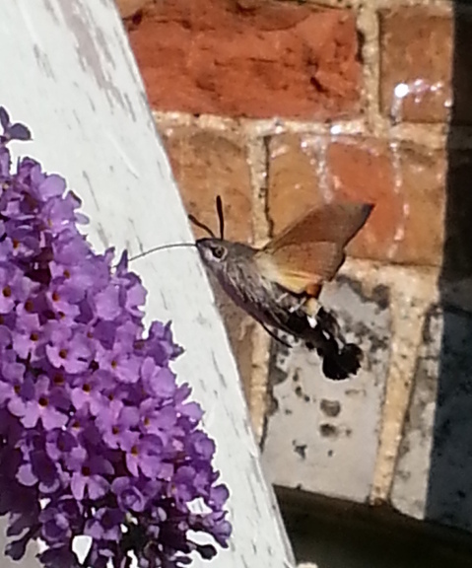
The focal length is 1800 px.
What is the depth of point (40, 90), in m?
0.310
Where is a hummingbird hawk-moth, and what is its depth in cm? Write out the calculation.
Location: (291, 277)
Edge pixels: (216, 202), (360, 350)
Size in the image = √((360 - 216)² + (350 - 202)²) = 206 px
Physical size ≈ 4.3 cm
Depth = focal length · physical size / size in the image = 1800 · 4.3 / 206 = 37.6 cm
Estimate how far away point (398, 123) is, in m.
0.449
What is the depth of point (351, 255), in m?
0.456
